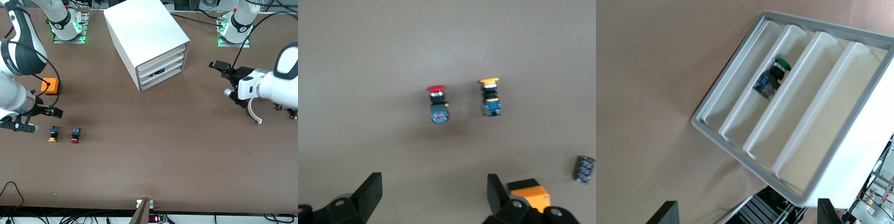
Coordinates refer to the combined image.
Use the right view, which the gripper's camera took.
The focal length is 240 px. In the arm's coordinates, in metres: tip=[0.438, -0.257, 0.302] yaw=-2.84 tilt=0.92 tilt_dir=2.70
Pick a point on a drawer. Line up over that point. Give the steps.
Drawer: at (751, 98)
Going straight down, the gripper lands at: (608, 68)
Offset right in the picture ≈ 0.189 m
Offset up in the picture ≈ -0.101 m
Picture right, in the arm's axes = (cos(yaw), sin(yaw)) = (cos(-2.84), sin(-2.84)) = (-0.955, -0.297)
Picture up, in the arm's axes = (-sin(yaw), cos(yaw)) = (0.297, -0.955)
Move = offset right × picture right + offset up × picture up = 0.189 × (-0.955, -0.297) + (-0.101) × (0.297, -0.955) = (-0.210, 0.040) m
Target = tip + move = (0.438, -0.257) + (-0.210, 0.040) = (0.228, -0.217) m
Distance to move = √((-0.210)² + 0.040²) = 0.214 m
Lined up already (within 0.02 m)? 0.214 ≥ 0.02, so no
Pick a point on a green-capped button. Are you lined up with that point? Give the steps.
Green-capped button: at (777, 70)
Going straight down, the gripper lands at: (608, 68)
Offset right in the picture ≈ 0.244 m
Offset up in the picture ≈ -0.057 m
Picture right, in the arm's axes = (cos(yaw), sin(yaw)) = (cos(-2.84), sin(-2.84)) = (-0.955, -0.297)
Picture up, in the arm's axes = (-sin(yaw), cos(yaw)) = (0.297, -0.955)
Move = offset right × picture right + offset up × picture up = 0.244 × (-0.955, -0.297) + (-0.057) × (0.297, -0.955) = (-0.250, -0.018) m
Target = tip + move = (0.438, -0.257) + (-0.250, -0.018) = (0.188, -0.275) m
Distance to move = √((-0.250)² + (-0.018)²) = 0.251 m
Lined up (within 0.02 m)? 0.251 ≥ 0.02, so no
